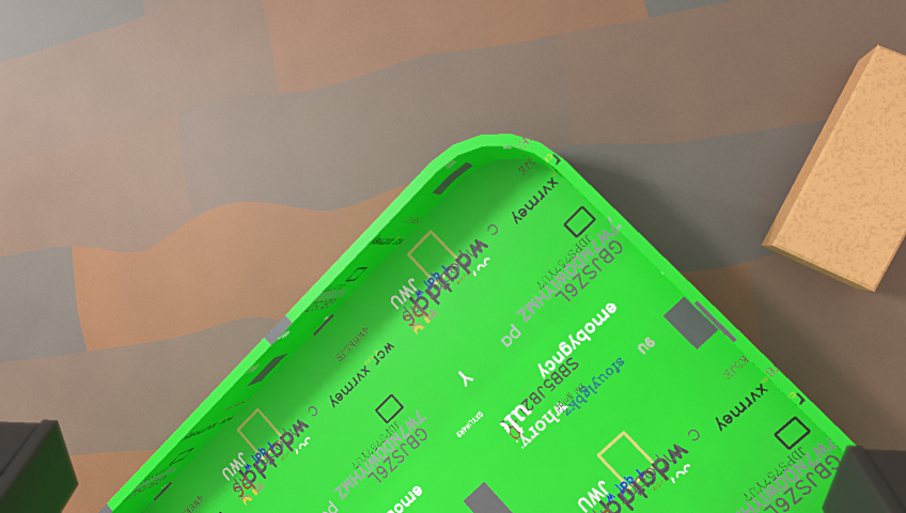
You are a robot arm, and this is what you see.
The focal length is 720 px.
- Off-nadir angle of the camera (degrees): 13
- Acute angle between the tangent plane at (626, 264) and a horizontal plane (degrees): 0
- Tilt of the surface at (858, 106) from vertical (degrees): 90
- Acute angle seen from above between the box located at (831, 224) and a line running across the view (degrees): 64
